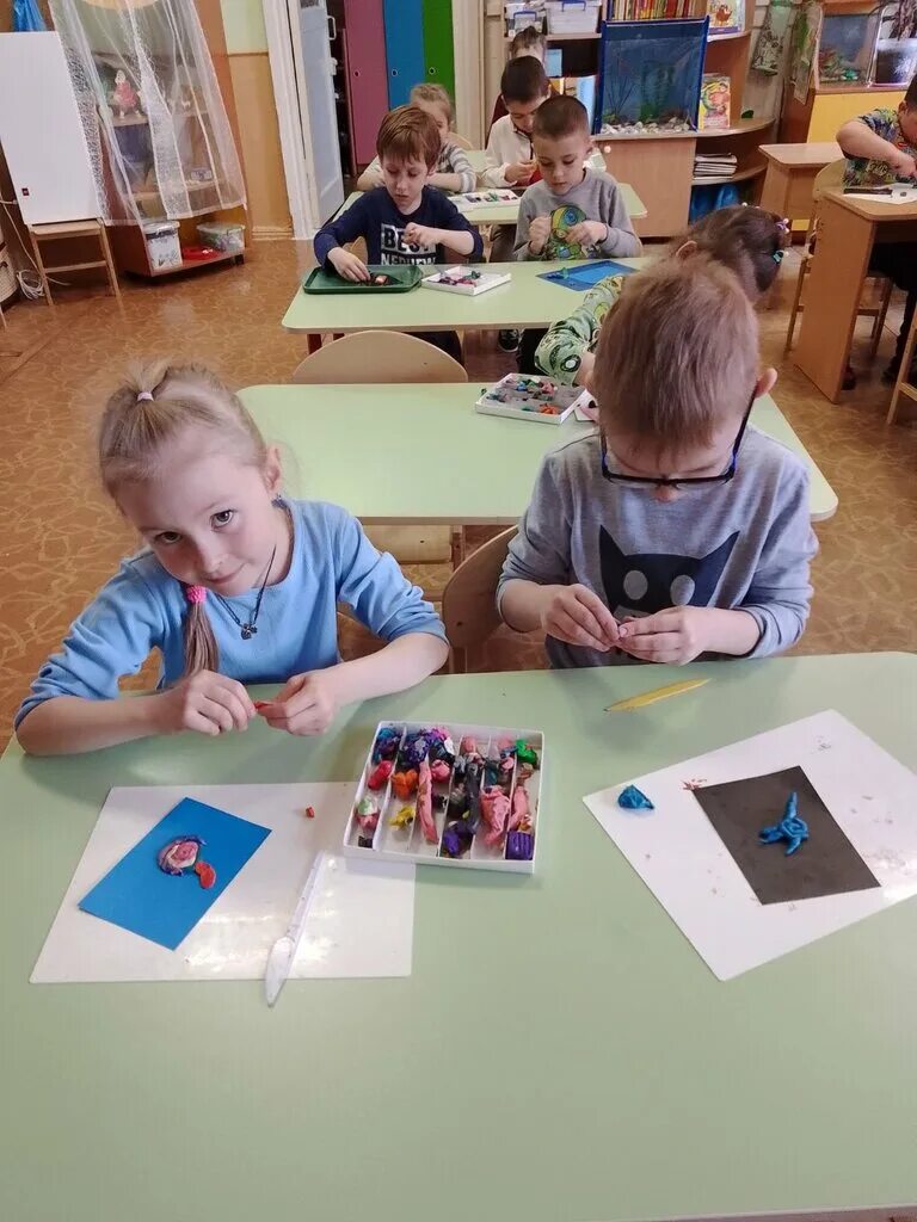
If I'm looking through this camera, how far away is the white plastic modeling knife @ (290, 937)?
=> 997 mm or so.
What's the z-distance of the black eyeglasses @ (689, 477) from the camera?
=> Somewhere near 1244 mm.
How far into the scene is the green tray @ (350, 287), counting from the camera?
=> It's roughly 2639 mm from the lens.
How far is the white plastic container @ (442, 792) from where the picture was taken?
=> Roughly 1124 mm from the viewpoint.
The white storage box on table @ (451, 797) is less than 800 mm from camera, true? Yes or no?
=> no
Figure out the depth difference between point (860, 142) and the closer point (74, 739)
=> About 2351 mm.
